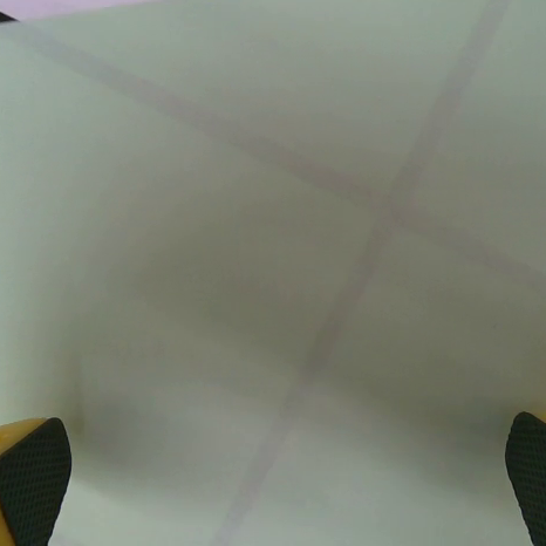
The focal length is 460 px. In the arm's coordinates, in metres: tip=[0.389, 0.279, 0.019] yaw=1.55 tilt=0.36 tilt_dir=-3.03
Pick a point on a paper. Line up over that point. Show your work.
Paper: pixel (328, 223)
Going straight down, the gripper lands at: (288, 425)
Gap right in the image ≈ 0.009 m
Gap up in the image ≈ 0.043 m
Image right, in the arm's axes = (cos(yaw), sin(yaw)) = (cos(1.55), sin(1.55)) = (0.021, 1.000)
Image up, in the arm's axes = (-sin(yaw), cos(yaw)) = (-1.000, 0.021)
Move = gap right * image right + gap up * image up = 0.009 * (0.021, 1.000) + 0.043 * (-1.000, 0.021) = (-0.043, 0.010) m
Goal = tip + move = (0.389, 0.279) + (-0.043, 0.010) = (0.346, 0.289) m
Length of the move = sqrt((-0.043)^2 + 0.010^2) = 0.044 m
Lined up before the move (within 0.02 m)? 0.044 >= 0.02, so no
